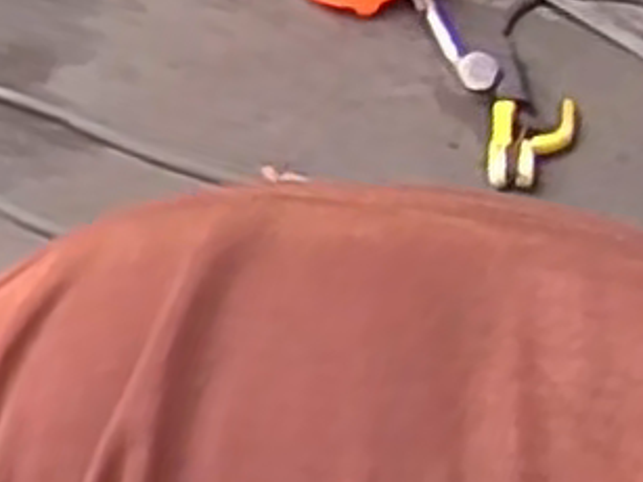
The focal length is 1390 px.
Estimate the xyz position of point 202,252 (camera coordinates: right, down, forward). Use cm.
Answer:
(-1.9, 0.2, 22.0)

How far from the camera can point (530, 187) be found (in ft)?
4.794

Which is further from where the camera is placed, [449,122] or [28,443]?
[449,122]

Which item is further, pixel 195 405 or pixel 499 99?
pixel 499 99

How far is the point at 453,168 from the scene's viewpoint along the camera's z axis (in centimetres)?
151.7

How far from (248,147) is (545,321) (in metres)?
1.299

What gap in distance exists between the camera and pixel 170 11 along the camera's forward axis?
1.694 meters

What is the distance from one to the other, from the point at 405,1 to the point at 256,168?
1.150 feet

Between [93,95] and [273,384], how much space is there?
1.379 metres

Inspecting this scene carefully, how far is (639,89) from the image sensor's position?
1.598 meters

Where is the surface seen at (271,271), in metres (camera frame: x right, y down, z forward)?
(-0.008, 0.005, 0.220)

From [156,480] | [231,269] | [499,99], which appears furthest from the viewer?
[499,99]

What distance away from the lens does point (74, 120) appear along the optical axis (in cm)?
150.9

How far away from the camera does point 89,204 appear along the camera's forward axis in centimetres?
140.9

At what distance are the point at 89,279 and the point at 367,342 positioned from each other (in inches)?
1.87

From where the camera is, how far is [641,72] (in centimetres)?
162.6

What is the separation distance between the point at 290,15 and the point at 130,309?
4.922 feet

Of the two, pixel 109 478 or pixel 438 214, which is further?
pixel 438 214

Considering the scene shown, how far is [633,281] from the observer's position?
8.62 inches

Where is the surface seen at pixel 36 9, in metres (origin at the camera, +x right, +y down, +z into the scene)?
(-0.347, -0.282, 1.682)

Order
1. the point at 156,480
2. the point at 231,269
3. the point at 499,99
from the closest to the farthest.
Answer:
the point at 156,480, the point at 231,269, the point at 499,99

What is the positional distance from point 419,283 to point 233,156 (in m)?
1.289

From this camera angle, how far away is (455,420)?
20.5 cm
